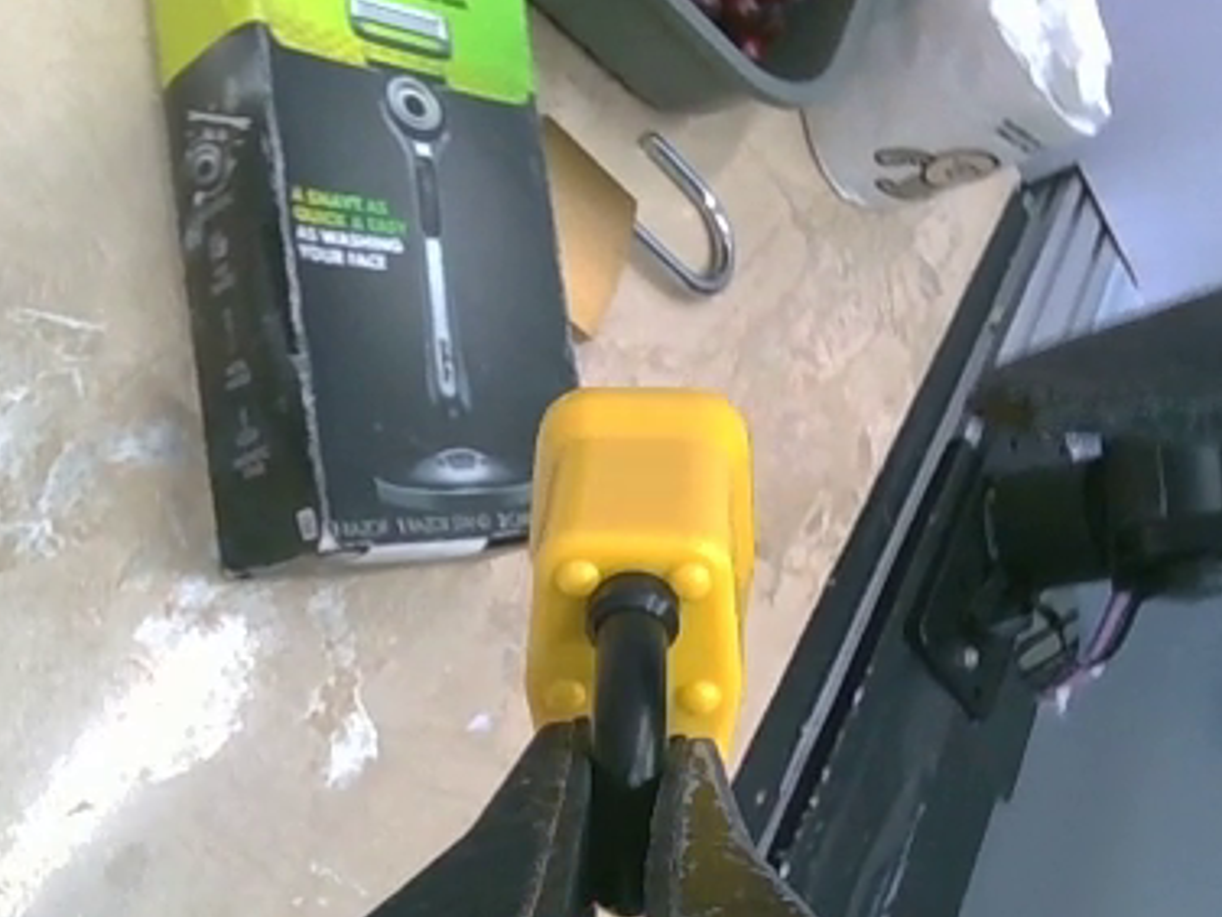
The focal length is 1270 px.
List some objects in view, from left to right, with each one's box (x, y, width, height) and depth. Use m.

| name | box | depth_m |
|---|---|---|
| brown cardboard piece | [543, 117, 94, 221] | 0.459 |
| metal hook | [634, 130, 100, 166] | 0.519 |

